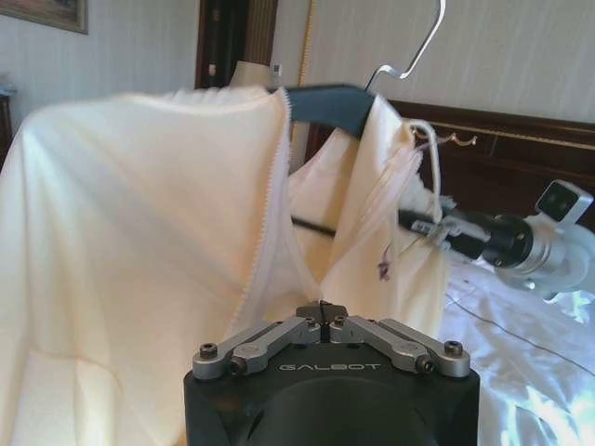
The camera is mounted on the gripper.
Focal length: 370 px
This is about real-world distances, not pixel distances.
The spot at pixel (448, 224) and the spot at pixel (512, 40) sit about 1.8m from each other.
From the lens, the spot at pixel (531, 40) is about 1.6m away.
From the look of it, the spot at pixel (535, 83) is 1.6m from the camera.
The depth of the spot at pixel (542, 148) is 1.6m.
